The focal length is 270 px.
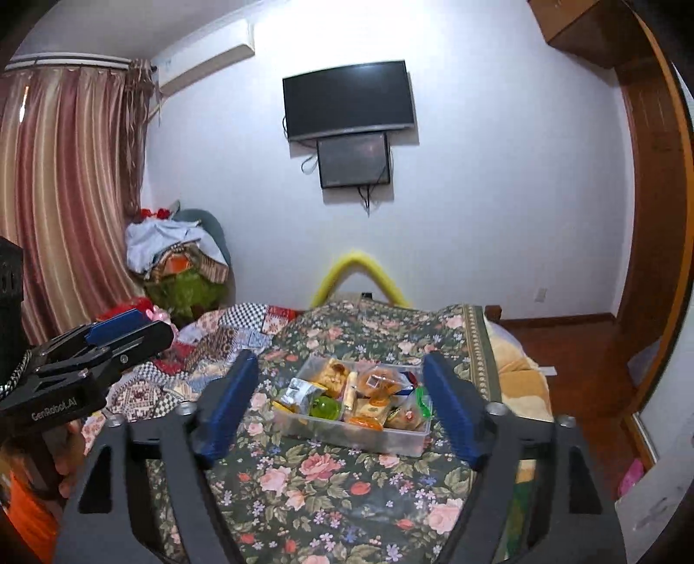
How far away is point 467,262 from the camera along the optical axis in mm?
1486

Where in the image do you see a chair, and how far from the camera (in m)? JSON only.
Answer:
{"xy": [210, 223], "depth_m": 1.656}

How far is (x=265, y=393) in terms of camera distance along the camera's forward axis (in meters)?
0.53

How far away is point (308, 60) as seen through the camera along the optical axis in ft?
3.96

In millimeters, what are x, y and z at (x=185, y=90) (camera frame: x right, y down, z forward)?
(-1198, -1542, 1398)

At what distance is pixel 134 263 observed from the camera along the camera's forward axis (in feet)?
4.54

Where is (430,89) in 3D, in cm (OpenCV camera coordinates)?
(51.3, -112.9, 115.1)

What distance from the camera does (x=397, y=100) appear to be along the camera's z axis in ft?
3.83

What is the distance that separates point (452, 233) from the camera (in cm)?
144.6

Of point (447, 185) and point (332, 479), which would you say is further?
point (447, 185)

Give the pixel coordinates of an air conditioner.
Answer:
[204, 65]

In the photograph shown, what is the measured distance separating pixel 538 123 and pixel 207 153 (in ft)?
7.20

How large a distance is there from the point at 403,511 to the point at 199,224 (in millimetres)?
1871

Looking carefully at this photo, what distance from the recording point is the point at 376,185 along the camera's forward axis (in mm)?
1442

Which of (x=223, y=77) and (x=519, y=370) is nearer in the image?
(x=519, y=370)

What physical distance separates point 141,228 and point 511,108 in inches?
98.65

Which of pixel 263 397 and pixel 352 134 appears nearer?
pixel 263 397

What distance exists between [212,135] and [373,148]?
1147 millimetres

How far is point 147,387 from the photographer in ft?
2.36
